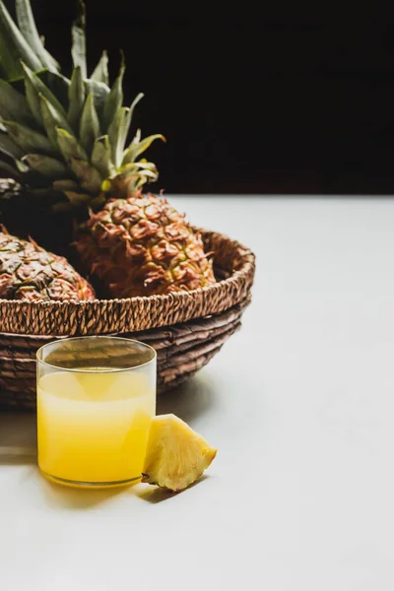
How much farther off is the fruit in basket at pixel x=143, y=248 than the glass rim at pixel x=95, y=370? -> 8.1 inches.
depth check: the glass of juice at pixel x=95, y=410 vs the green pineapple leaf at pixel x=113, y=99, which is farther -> The green pineapple leaf.
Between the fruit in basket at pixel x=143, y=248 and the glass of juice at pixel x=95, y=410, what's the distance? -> 9.9 inches.
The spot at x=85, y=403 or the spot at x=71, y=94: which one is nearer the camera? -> The spot at x=85, y=403.
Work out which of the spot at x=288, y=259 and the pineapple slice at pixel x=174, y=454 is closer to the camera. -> The pineapple slice at pixel x=174, y=454.
